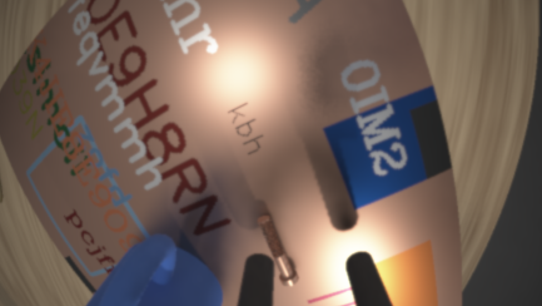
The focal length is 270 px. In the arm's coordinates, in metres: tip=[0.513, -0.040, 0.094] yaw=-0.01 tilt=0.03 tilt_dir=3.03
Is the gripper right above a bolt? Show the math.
Bolt: at (278, 252)
Spot straight below the gripper: (308, 244)
Gap right in the picture ~ -0.014 m
Gap up in the picture ~ 0.000 m
Picture right, in the arm's axes = (cos(yaw), sin(yaw)) = (cos(-0.01), sin(-0.01)) = (1.000, -0.010)
Picture up, in the arm's axes = (-sin(yaw), cos(yaw)) = (0.010, 1.000)
Move = gap right * picture right + gap up * picture up = -0.014 * (1.000, -0.010) + 0.000 * (0.010, 1.000) = (-0.014, 0.000) m
New position = tip + move = (0.513, -0.040) + (-0.014, 0.000) = (0.499, -0.040) m
Distance to move = sqrt((-0.014)**2 + 0.000**2) = 0.014 m
Lined up (within 0.02 m)? 0.014 < 0.02, so yes
